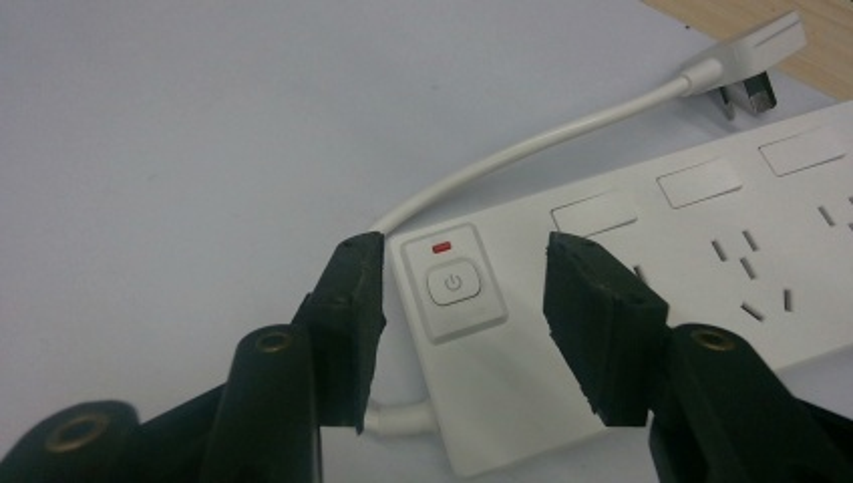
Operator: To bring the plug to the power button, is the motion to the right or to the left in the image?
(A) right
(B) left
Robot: (B)
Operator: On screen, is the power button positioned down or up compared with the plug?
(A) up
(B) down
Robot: (B)
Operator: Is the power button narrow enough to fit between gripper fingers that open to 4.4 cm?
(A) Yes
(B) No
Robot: (A)
